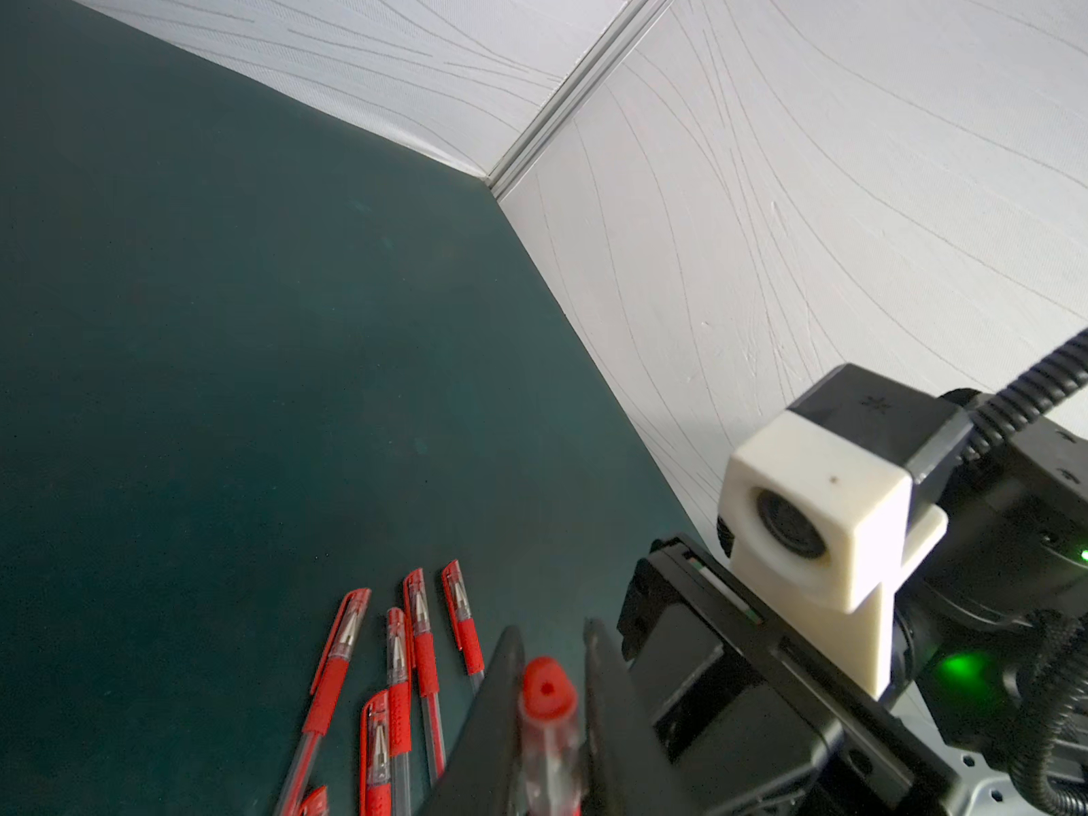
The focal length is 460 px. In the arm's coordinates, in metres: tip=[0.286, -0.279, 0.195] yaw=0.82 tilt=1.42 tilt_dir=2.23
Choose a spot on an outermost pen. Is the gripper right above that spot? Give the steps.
Outermost pen: pixel (332, 670)
Spot straight below the gripper: (227, 805)
Error right in the picture ≈ 0.019 m
Error up in the picture ≈ 0.050 m
Picture right, in the arm's axes = (cos(yaw), sin(yaw)) = (cos(0.82), sin(0.82)) = (0.682, 0.731)
Picture up, in the arm's axes = (-sin(yaw), cos(yaw)) = (-0.731, 0.682)
Move = error right × picture right + error up × picture up = 0.019 × (0.682, 0.731) + 0.050 × (-0.731, 0.682) = (-0.024, 0.048) m
New position = tip + move = (0.286, -0.279) + (-0.024, 0.048) = (0.262, -0.231) m
Distance to move = √((-0.024)² + 0.048²) = 0.054 m
Lined up (within 0.02 m)? 0.054 ≥ 0.02, so no
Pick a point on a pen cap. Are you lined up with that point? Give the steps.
Pen cap: pixel (549, 701)
Spot straight below the gripper: (227, 805)
Error right in the picture ≈ -0.013 m (as if seen from straight overhead; perspective puts the point's pixel right of the landing spot)
Error up in the picture ≈ -0.014 m (as if seen from straight overhead; perspective puts the point's pixel above the landing spot)
Picture right, in the arm's axes = (cos(yaw), sin(yaw)) = (cos(0.82), sin(0.82)) = (0.682, 0.731)
Picture up, in the arm's axes = (-sin(yaw), cos(yaw)) = (-0.731, 0.682)
Move = error right × picture right + error up × picture up = -0.013 × (0.682, 0.731) + (-0.014) × (-0.731, 0.682) = (0.001, -0.019) m
New position = tip + move = (0.286, -0.279) + (0.001, -0.019) = (0.287, -0.298) m
Distance to move = √(0.001² + (-0.019)²) = 0.019 m
Lined up (within 0.02 m)? 0.019 < 0.02, so yes
